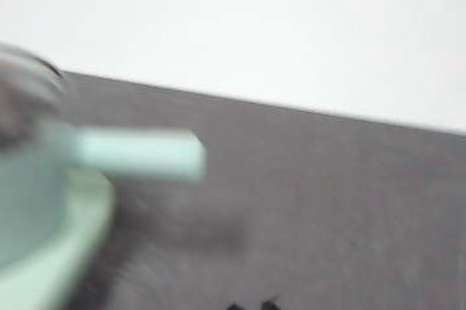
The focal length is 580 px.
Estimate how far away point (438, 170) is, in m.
0.646
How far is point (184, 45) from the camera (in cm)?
73.4
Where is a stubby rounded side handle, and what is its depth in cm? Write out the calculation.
Position in the image: (126, 153)
Endpoints: (75, 149), (205, 156)
Apparent size = √((205 - 75)² + (156 - 149)²) = 130 px
Physical size ≈ 7.9 cm
Depth = focal length × physical size / apparent size = 580 × 7.9 / 130 = 35.2 cm
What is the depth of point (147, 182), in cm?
54.5
